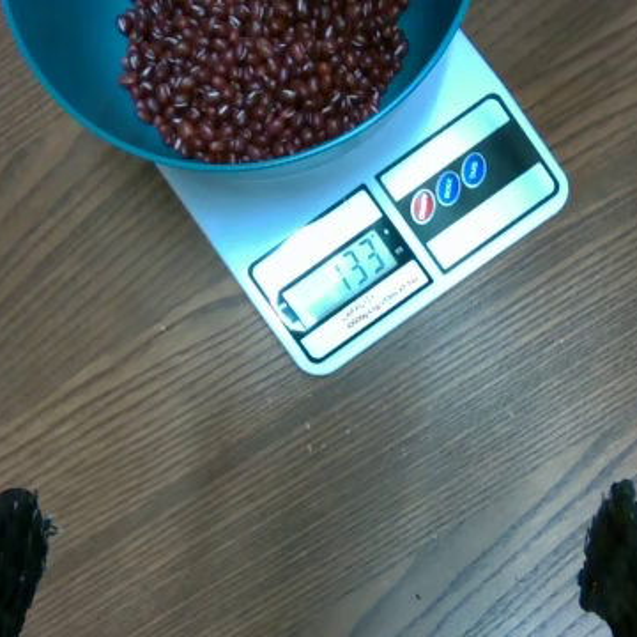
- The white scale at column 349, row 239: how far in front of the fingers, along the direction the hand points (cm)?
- 18.5 centimetres or so.
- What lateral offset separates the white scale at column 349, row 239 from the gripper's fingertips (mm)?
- Best guess: 11 millimetres to the right.
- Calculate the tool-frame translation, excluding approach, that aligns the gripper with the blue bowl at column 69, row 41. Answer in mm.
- It's 100 millimetres to the left and 72 millimetres up in the gripper's frame.
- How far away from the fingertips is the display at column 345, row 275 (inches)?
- Close to 7.1 inches.
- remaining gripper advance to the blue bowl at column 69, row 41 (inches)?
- Roughly 7.0 inches.
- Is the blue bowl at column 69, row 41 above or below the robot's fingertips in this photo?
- In the photo, the blue bowl at column 69, row 41 is above the robot's fingertips.
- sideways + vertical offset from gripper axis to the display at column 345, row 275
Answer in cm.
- The sideways and vertical offset from the gripper's axis to the display at column 345, row 275 is 0.9 centimetres to the right and 2.7 centimetres down.
